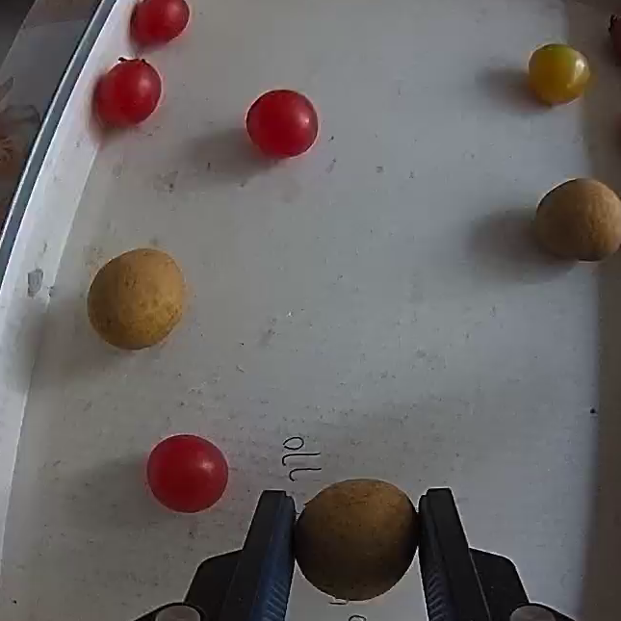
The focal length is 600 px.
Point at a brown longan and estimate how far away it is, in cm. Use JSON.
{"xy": [357, 540], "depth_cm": 11.0}
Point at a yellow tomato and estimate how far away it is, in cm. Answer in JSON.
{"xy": [556, 73], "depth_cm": 18.1}
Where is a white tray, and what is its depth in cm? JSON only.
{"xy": [401, 323], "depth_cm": 17.0}
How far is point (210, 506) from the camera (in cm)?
15.4
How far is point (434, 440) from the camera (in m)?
0.163
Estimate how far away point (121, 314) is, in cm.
14.3
